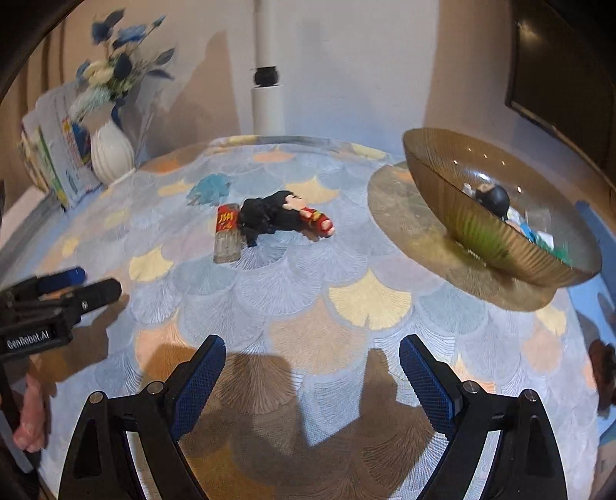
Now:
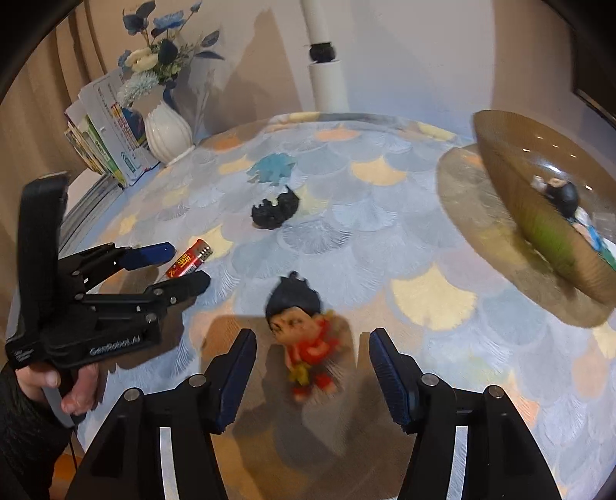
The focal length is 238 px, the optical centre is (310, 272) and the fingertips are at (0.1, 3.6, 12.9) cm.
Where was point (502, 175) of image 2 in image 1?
[432, 185]
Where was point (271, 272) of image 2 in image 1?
[211, 288]
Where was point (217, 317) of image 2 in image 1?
[161, 335]
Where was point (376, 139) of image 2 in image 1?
[310, 160]
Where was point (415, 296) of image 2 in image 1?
[353, 301]
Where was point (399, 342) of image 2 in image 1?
[343, 344]
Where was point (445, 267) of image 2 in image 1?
[380, 273]
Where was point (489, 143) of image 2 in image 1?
[420, 157]
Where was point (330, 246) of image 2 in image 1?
[268, 261]
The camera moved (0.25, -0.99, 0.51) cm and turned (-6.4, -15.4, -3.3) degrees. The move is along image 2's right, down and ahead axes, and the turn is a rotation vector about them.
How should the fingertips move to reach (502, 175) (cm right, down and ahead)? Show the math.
Match in image 1: (432, 185)
Lens distortion: too large to triangulate
Depth by eye ≈ 11.4 cm
Right of the camera ≈ 13.2 cm
Down from the camera ≈ -6.7 cm
Offset = (right, down, depth) - fingertips = (13.2, -6.7, 11.4) - (0.1, 3.6, 12.9) = (13.1, -10.3, -1.5) cm
Is that point where the fingertips would close? no
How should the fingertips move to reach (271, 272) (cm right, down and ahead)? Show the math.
Match in image 1: (211, 288)
Lens distortion: too large to triangulate
Depth by eye ≈ 17.3 cm
Right of the camera = (x - centre x) * depth / focal length = (271 - 310) * 17.3 / 238 = -2.8 cm
Down from the camera = (y - centre y) * depth / focal length = (272 - 272) * 17.3 / 238 = 0.0 cm
Offset = (right, down, depth) - fingertips = (-2.8, 0.0, 17.3) - (0.1, 3.6, 12.9) = (-2.9, -3.6, 4.4) cm
Is that point where the fingertips would close? no
